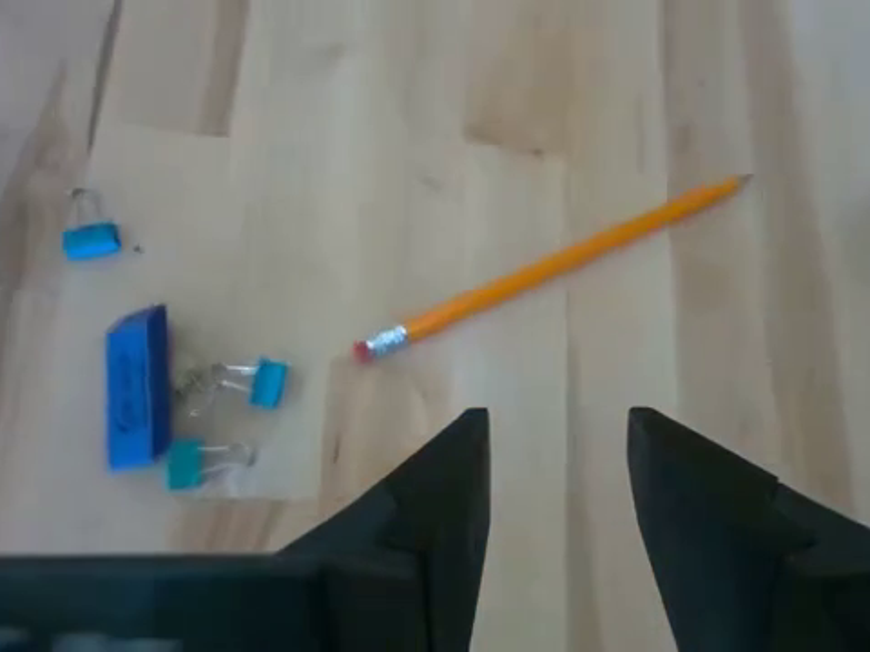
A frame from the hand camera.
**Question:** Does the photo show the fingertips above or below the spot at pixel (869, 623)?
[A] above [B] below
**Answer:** A

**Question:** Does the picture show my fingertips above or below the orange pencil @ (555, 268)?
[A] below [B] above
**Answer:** A

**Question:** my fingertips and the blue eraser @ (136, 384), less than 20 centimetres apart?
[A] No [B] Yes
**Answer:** B

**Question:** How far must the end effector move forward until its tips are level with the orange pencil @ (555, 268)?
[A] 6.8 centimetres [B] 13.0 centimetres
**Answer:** B

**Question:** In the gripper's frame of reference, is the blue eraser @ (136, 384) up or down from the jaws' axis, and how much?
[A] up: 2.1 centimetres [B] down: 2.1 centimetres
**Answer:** B

